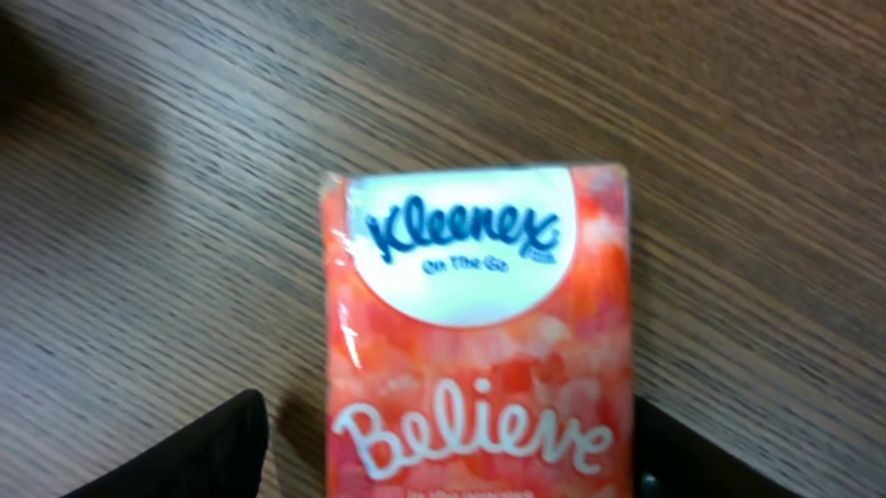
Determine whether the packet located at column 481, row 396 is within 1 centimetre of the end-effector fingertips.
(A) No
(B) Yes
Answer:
A
